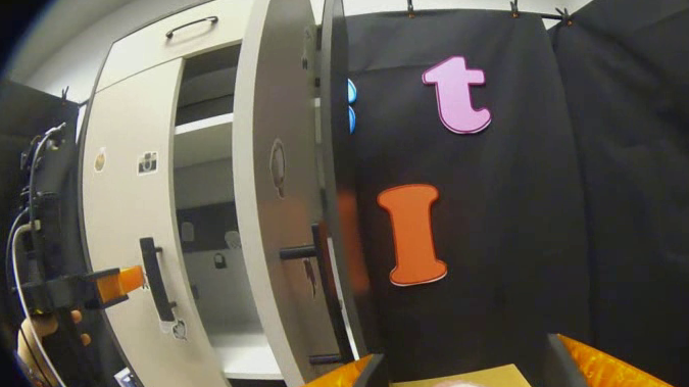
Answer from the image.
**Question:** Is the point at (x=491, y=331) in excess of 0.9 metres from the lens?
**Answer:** no

